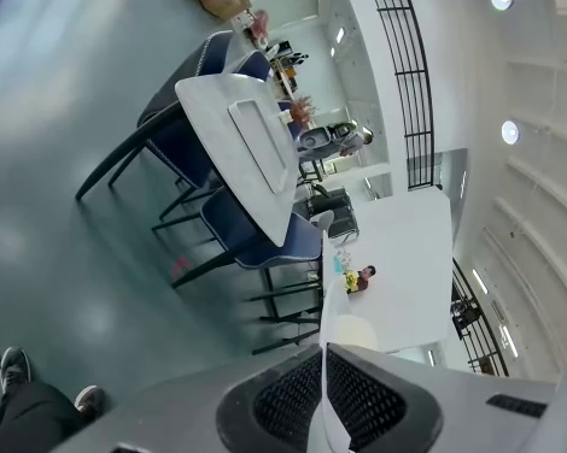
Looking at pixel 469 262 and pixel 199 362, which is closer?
pixel 199 362

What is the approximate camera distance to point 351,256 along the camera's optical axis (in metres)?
3.396

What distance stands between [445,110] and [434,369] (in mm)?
5581

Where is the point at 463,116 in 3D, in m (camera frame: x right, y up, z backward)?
(4.215, 2.997, -2.894)

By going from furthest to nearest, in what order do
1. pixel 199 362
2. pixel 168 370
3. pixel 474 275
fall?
pixel 474 275, pixel 199 362, pixel 168 370

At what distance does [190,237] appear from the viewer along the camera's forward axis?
1200mm

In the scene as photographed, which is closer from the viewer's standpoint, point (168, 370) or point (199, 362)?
point (168, 370)

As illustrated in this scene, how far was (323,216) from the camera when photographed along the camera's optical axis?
2180 mm

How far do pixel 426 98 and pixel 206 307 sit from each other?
544.4 cm

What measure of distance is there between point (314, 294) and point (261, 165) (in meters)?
2.489

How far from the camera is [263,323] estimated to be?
5.103 ft

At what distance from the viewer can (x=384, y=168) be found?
417.9 centimetres

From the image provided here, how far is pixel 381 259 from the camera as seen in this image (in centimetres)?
302.6

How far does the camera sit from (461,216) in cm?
411.4

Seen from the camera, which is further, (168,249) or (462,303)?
(462,303)

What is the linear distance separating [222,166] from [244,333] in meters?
1.287

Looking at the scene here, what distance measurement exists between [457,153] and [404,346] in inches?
205.45

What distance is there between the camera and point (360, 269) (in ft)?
10.156

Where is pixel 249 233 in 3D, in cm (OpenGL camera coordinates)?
(-19.9, -3.6, -106.9)

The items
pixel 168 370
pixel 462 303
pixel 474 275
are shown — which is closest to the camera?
pixel 168 370

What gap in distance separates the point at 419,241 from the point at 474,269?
13.808 ft

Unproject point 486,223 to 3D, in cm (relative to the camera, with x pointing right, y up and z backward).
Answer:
(663.7, 37.8, -383.5)

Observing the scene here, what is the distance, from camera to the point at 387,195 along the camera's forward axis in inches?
184.22
